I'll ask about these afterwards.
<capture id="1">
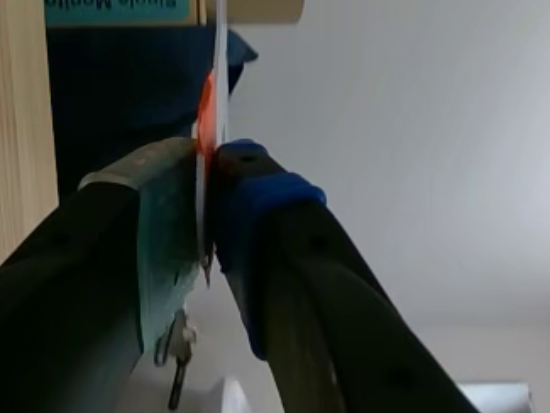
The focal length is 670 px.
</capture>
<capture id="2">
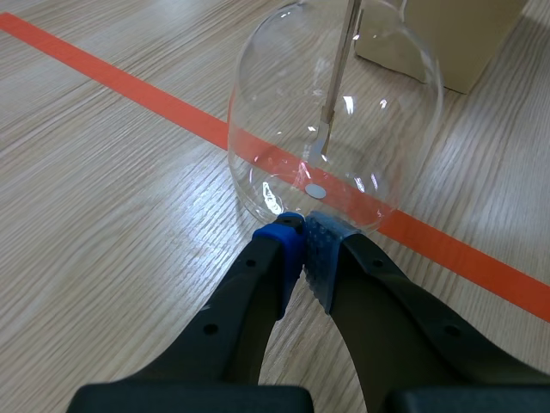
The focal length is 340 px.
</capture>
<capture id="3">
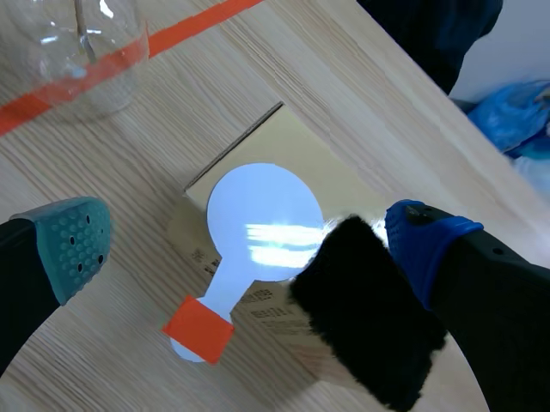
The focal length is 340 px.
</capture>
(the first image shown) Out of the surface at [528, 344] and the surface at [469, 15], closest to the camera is the surface at [469, 15].
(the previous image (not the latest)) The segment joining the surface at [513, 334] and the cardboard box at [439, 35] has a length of 0.20 m.
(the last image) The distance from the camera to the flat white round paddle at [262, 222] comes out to 0.19 m.
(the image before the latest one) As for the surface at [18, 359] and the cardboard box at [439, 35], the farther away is the cardboard box at [439, 35].
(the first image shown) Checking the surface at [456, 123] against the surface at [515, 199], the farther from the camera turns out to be the surface at [515, 199].
